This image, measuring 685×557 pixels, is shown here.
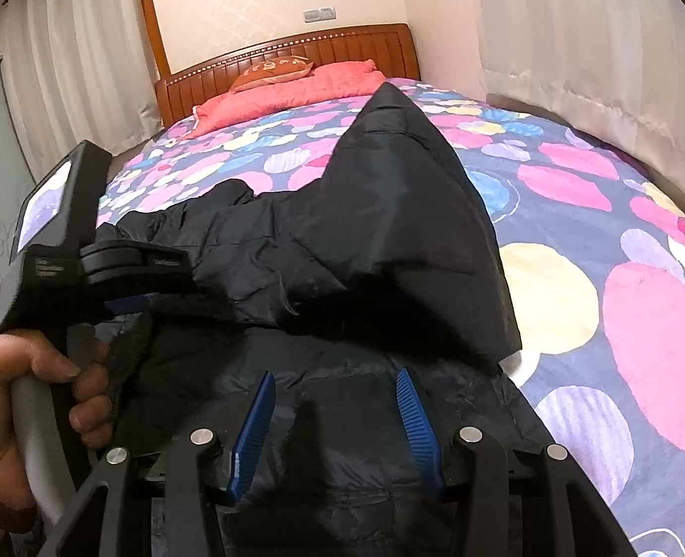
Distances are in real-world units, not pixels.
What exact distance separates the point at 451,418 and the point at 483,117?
2.400ft

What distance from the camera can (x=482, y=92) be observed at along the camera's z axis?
2.647 ft

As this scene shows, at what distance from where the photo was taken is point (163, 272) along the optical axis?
0.139 metres

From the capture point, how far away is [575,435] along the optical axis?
0.108 metres

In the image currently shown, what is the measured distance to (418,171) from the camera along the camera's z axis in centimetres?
12.8

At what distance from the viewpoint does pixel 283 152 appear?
52.4 centimetres

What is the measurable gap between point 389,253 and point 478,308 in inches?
1.85

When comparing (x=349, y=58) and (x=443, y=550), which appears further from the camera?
(x=349, y=58)

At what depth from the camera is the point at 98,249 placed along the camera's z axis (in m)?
0.105

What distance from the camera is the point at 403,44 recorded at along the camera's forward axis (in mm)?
1267

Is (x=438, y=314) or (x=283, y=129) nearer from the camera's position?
(x=438, y=314)

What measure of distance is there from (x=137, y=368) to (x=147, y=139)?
191.0 cm

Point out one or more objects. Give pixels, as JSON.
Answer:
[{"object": "patterned bed", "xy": [631, 246]}]

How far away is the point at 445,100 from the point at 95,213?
984mm

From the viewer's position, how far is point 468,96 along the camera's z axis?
924mm

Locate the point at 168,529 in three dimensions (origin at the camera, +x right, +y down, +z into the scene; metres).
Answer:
(-0.034, 0.048, 0.036)

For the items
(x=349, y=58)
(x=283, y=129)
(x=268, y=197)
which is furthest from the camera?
(x=349, y=58)

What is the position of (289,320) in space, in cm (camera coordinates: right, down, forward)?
(-3.0, 2.4, 17.1)
